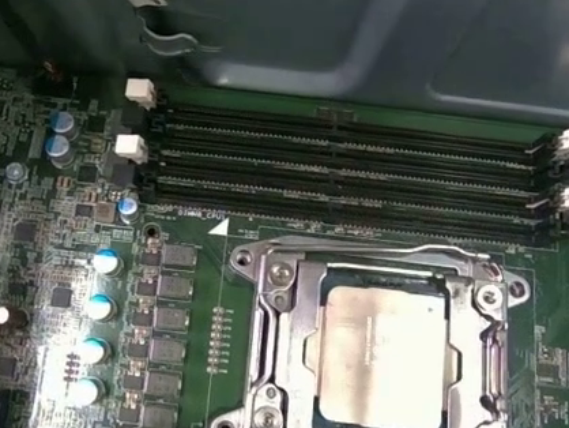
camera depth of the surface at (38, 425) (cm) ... 16
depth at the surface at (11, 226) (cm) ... 18
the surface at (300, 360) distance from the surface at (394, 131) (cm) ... 9
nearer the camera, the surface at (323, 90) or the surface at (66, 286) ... surface at (66, 286)
